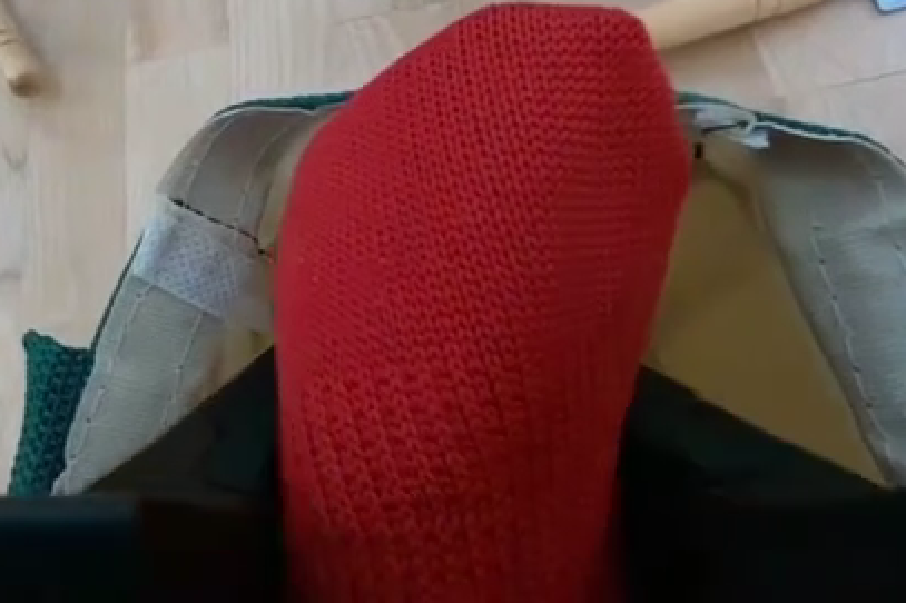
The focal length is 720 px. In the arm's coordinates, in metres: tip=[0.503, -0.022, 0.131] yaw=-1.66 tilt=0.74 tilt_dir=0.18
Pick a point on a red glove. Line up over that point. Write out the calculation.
Red glove: at (468, 272)
Spot straight below the gripper: (417, 335)
Offset right in the picture ≈ 0.011 m
Offset up in the picture ≈ -0.003 m
Picture right, in the arm's axes = (cos(yaw), sin(yaw)) = (cos(-1.66), sin(-1.66)) = (-0.089, -0.996)
Picture up, in the arm's axes = (-sin(yaw), cos(yaw)) = (0.996, -0.089)
Move = offset right × picture right + offset up × picture up = 0.011 × (-0.089, -0.996) + (-0.003) × (0.996, -0.089) = (-0.004, -0.011) m
Target = tip + move = (0.503, -0.022) + (-0.004, -0.011) = (0.499, -0.033) m
Length of the move = √((-0.004)² + (-0.011)²) = 0.012 m
Lined up to begin with (within 0.02 m)? 0.012 < 0.02, so yes
